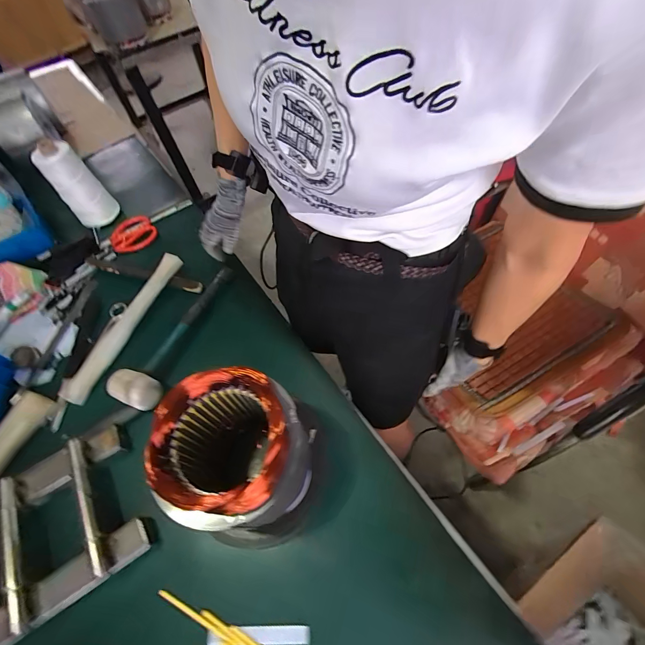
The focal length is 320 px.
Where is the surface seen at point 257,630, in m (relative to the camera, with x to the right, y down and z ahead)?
(-0.073, 0.348, 0.362)

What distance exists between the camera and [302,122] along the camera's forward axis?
229 mm

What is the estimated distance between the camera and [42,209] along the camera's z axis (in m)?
0.738

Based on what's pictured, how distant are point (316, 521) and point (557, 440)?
499mm

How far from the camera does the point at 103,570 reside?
37.1cm

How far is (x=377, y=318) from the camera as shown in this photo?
1.436ft

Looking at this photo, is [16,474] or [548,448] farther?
[548,448]

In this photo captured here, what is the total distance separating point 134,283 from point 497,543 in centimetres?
120.3

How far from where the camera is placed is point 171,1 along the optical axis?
1.240m

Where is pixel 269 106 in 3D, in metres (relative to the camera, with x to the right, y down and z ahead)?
(-0.038, -0.157, 0.233)

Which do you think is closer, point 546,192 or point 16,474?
point 546,192

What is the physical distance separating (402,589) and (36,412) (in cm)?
56.9

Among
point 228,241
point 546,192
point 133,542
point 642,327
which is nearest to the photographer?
point 546,192

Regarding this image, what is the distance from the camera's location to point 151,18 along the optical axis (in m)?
1.177

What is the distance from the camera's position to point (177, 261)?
0.614 metres

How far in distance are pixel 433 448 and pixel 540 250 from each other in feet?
3.121

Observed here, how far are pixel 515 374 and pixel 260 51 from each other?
701mm

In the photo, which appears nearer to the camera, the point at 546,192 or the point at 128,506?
the point at 546,192

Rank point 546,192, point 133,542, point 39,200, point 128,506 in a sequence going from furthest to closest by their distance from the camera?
point 39,200
point 128,506
point 133,542
point 546,192

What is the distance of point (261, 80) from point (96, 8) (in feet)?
4.409

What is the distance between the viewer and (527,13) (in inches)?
5.50

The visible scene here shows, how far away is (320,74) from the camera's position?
195mm

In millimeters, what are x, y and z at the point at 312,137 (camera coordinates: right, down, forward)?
(-8, -135, 234)
